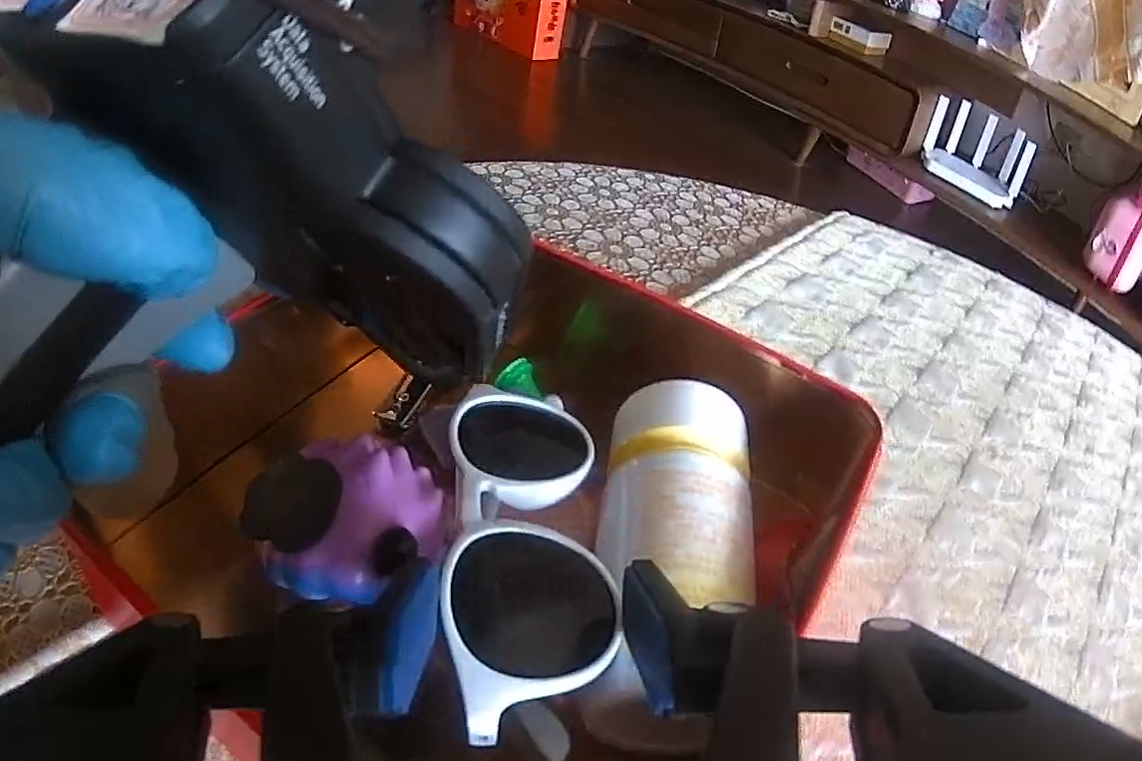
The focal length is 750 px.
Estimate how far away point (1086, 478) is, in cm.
29.9
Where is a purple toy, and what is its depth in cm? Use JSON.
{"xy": [340, 516], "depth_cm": 17.5}
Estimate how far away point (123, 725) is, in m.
0.061
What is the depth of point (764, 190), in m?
1.619
